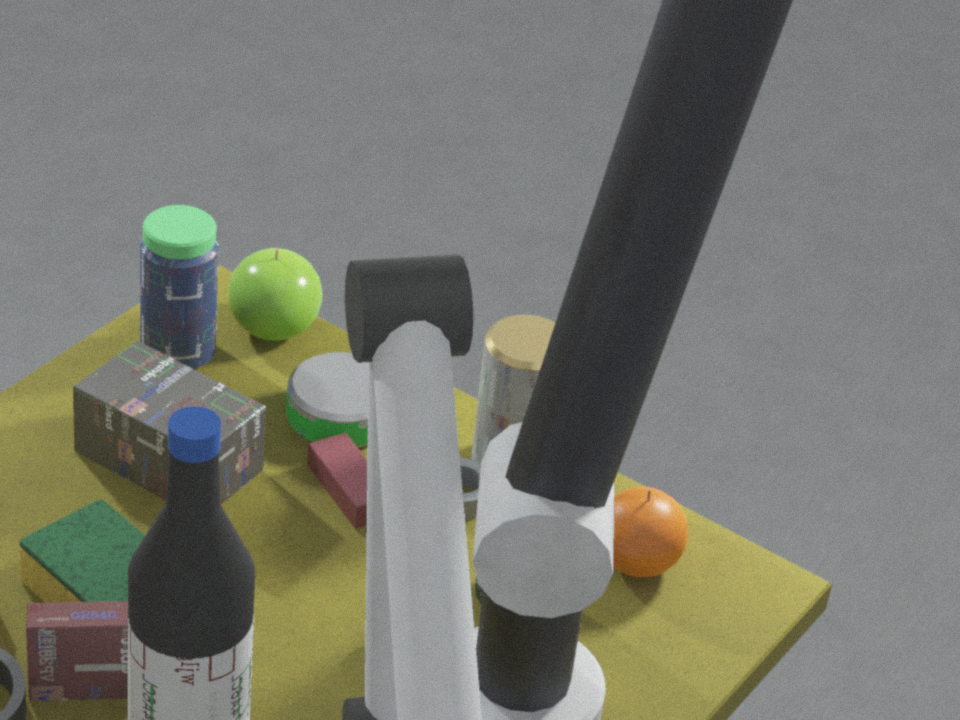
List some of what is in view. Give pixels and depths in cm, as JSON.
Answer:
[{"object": "box", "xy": [140, 413], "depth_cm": 166.5}, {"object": "jar", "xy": [179, 284], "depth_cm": 175.0}]

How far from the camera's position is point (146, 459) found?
5.498 ft

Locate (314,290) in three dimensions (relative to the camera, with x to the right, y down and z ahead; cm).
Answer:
(-13.3, -5.6, 182.7)

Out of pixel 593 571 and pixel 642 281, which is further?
pixel 593 571

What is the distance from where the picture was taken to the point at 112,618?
149.0cm

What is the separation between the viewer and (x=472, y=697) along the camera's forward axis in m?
1.13

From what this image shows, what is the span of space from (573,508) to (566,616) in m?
0.10

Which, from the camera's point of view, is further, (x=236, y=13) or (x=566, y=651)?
(x=236, y=13)

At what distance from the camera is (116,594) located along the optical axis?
1.55 meters

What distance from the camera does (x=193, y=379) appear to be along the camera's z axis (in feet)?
5.58

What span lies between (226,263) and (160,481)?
4.880 ft

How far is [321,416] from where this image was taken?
5.682 feet

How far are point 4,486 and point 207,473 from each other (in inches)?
16.99

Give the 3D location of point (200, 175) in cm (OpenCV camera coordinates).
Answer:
(-40.7, -26.9, 331.2)

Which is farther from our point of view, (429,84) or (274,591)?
(429,84)

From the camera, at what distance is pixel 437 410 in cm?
118.8

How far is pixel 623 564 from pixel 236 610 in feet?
1.26

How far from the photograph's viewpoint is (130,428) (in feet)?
5.47
